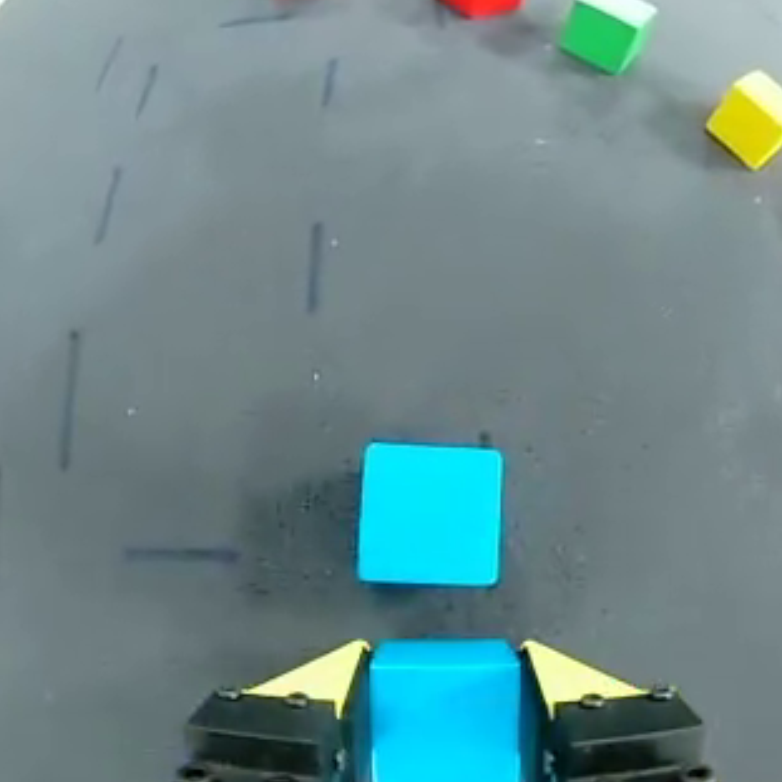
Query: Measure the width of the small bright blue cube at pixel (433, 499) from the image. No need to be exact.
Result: 0.03 m.
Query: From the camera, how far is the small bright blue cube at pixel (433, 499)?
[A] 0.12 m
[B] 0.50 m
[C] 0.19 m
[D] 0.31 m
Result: A
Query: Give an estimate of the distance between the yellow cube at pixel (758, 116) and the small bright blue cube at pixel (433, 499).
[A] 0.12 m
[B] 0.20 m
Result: B
